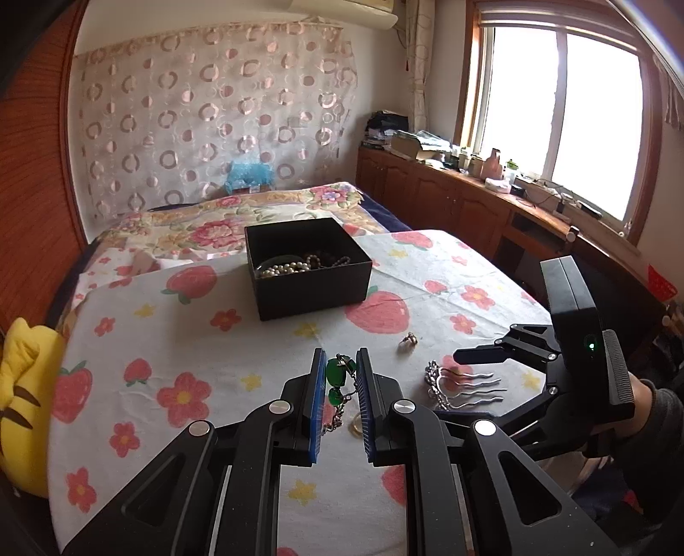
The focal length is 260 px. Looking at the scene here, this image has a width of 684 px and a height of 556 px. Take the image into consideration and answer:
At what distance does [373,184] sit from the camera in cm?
211.9

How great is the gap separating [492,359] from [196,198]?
2.183 m

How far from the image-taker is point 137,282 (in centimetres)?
30.4

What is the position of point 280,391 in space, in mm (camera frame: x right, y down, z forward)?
(-53, 87, 214)

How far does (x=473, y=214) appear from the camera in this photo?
1345mm

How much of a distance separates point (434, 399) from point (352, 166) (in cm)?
236.4

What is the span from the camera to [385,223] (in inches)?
48.34

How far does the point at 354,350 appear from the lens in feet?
0.853

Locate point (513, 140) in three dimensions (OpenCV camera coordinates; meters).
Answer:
(1.266, -1.111, 1.391)

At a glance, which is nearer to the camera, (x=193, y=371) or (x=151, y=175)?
(x=193, y=371)

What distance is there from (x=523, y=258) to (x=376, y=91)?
6.111 ft

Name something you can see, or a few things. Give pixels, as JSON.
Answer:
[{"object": "green-stone chain", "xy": [338, 379]}, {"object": "black box", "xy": [308, 267]}]

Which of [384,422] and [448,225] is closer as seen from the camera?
[384,422]

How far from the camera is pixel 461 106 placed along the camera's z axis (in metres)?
1.494

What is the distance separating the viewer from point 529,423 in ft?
0.422

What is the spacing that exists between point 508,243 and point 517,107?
43.82 inches

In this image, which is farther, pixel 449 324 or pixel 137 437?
pixel 449 324

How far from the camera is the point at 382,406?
0.082 metres
